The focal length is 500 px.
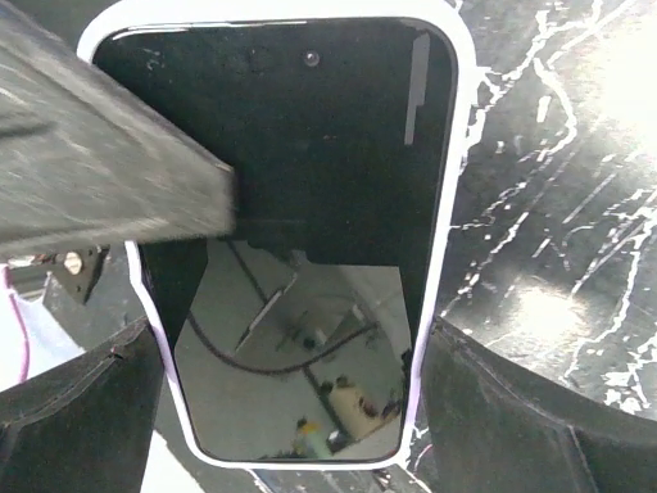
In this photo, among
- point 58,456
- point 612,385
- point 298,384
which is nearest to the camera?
point 58,456

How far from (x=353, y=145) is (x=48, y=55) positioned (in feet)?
0.19

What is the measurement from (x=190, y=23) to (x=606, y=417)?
0.09 meters

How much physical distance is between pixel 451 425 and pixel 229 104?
8.5cm

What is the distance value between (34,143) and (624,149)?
8.70 inches

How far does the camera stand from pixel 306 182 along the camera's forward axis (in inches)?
4.41

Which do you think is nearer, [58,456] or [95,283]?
[58,456]

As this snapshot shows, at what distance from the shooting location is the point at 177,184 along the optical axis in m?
0.09

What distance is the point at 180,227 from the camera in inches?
3.61

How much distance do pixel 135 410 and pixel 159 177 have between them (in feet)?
0.19

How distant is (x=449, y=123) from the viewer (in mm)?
99

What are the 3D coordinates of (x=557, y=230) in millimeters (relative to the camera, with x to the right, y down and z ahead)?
(104, -7, 234)

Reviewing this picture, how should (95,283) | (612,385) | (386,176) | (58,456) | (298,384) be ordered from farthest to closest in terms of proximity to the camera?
1. (95,283)
2. (612,385)
3. (298,384)
4. (386,176)
5. (58,456)

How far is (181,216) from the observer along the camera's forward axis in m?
0.09

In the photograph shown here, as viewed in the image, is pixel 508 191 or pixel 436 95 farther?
pixel 508 191

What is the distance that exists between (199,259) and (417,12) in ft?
0.24

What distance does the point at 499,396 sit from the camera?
0.09 m

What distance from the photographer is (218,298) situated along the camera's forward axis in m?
0.13

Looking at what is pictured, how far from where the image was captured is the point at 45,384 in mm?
88

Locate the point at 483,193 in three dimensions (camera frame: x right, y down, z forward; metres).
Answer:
(0.074, -0.026, 0.248)

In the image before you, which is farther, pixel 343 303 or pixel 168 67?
pixel 343 303

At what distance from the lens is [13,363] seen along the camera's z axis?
1.669 ft

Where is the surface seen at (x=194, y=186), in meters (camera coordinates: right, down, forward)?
(-0.024, -0.011, 0.089)
